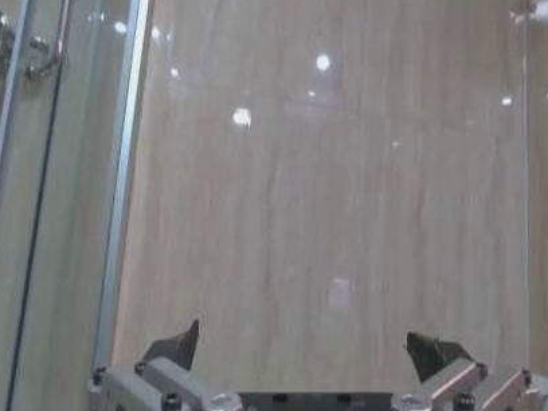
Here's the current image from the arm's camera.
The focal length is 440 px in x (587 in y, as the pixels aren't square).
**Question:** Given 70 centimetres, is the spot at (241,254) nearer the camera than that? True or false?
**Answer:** False

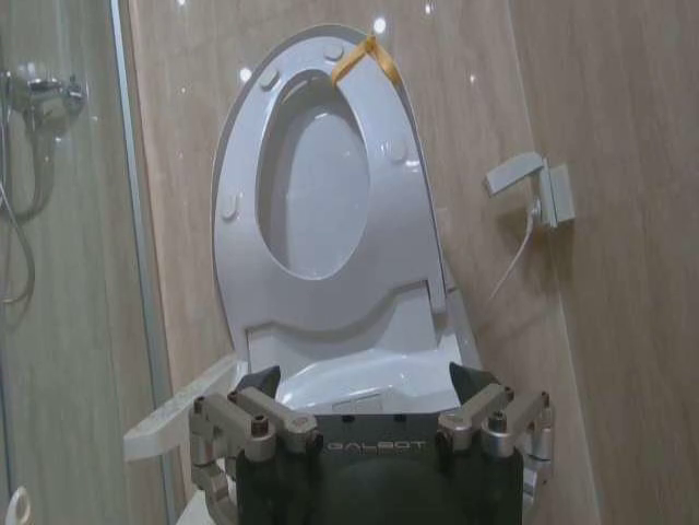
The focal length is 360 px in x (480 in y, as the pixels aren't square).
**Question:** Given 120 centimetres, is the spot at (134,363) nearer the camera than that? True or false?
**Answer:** True

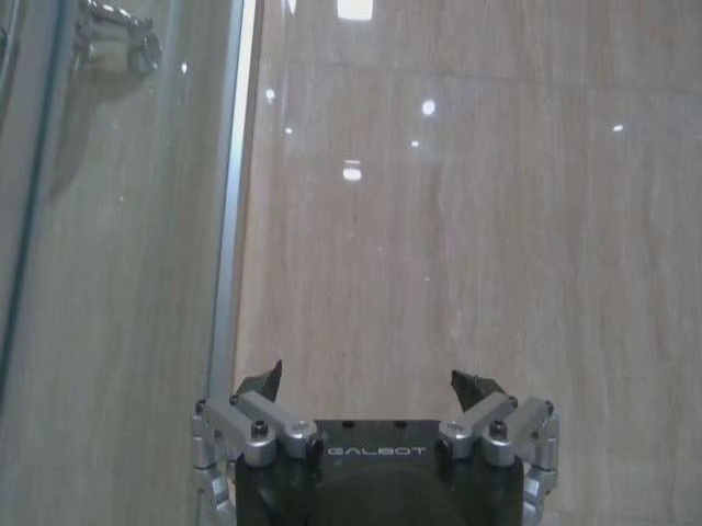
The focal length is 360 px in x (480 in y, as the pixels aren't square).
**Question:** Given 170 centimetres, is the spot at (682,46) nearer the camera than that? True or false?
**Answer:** True

